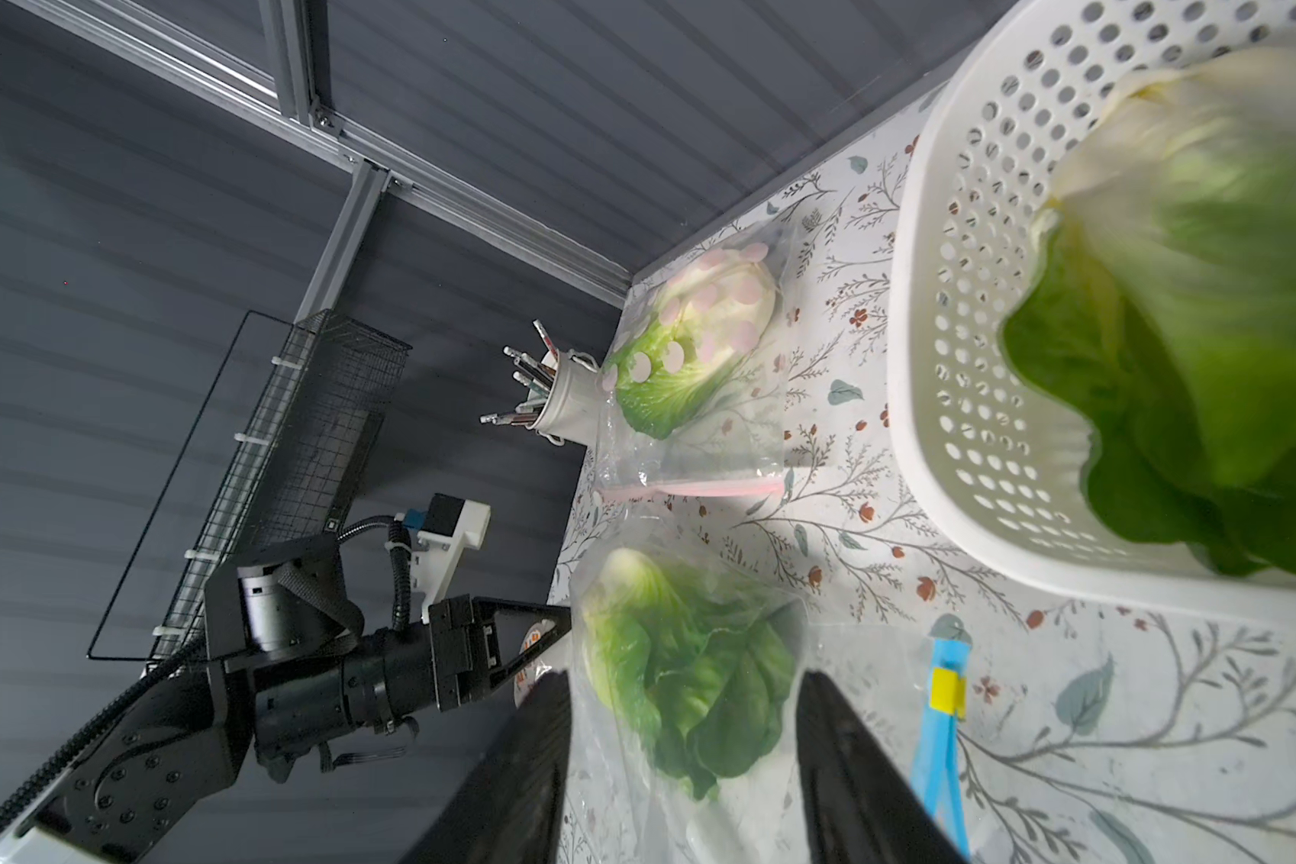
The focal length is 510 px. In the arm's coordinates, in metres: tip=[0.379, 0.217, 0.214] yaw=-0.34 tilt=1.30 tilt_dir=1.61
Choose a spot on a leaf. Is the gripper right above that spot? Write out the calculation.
Leaf: pixel (1084, 694)
Where the gripper would land: (1126, 767)
Offset right in the picture ≈ -0.005 m
Offset up in the picture ≈ 0.023 m
Picture right, in the arm's axes = (cos(yaw), sin(yaw)) = (cos(-0.34), sin(-0.34)) = (0.943, -0.333)
Picture up, in the arm's axes = (-sin(yaw), cos(yaw)) = (0.333, 0.943)
Move = offset right * picture right + offset up * picture up = -0.005 * (0.943, -0.333) + 0.023 * (0.333, 0.943) = (0.003, 0.023) m
Goal = tip + move = (0.379, 0.217) + (0.003, 0.023) = (0.382, 0.240) m
Distance to move = sqrt(0.003^2 + 0.023^2) = 0.023 m
Lined up (within 0.02 m)? 0.023 >= 0.02, so no
